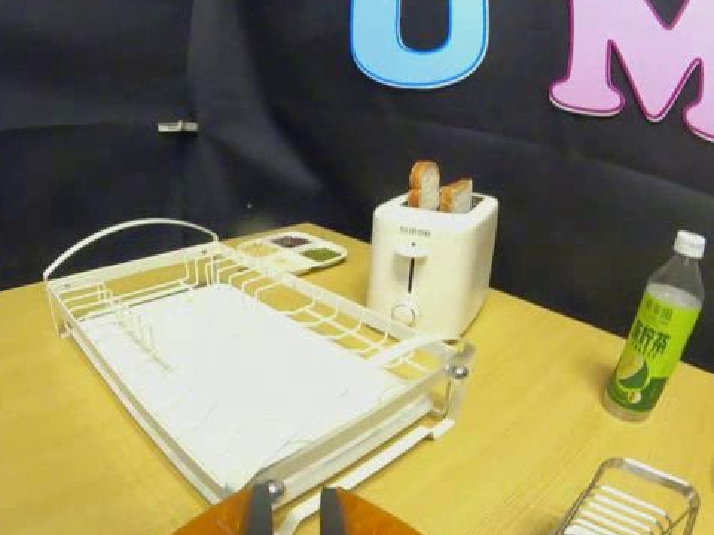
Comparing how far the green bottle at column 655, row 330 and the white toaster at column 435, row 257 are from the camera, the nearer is the green bottle.
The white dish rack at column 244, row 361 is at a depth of 18.6 inches.
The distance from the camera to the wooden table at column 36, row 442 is 12.6 inches.
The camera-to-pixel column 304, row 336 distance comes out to 20.9 inches.
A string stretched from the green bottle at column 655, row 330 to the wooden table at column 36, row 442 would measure 22.1 inches.
